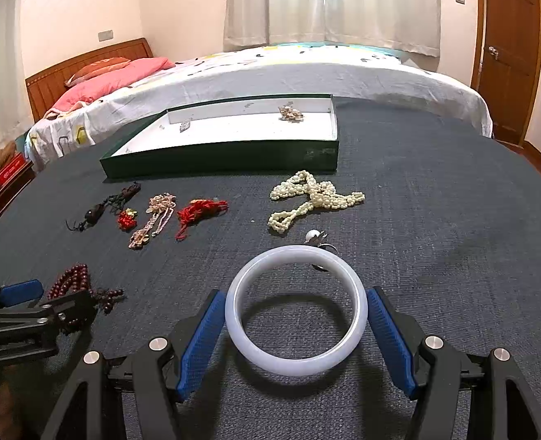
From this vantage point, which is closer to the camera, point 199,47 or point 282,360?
point 282,360

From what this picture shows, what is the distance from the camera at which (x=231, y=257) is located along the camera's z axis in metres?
0.183

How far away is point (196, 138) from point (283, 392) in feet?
1.198

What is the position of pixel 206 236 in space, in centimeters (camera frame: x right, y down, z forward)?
(-5.3, 1.3, 20.2)

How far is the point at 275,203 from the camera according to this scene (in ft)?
0.739

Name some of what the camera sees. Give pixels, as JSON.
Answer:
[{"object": "white bangle", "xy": [293, 365]}]

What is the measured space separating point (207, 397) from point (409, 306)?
0.131 meters

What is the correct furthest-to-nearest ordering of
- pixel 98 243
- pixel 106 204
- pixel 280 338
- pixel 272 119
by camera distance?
pixel 272 119
pixel 106 204
pixel 98 243
pixel 280 338

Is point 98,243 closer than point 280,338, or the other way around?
point 280,338

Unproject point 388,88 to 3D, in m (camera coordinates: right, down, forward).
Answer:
(0.272, -0.317, 0.492)

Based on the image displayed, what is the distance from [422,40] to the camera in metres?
1.253

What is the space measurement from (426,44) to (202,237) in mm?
2079

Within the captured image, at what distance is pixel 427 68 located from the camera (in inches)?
56.27

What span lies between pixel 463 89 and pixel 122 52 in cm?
233.3

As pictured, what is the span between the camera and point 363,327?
0.099 meters

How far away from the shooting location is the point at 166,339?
0.244 ft

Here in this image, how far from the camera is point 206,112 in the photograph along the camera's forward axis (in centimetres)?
43.9

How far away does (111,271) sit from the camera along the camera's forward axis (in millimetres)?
184
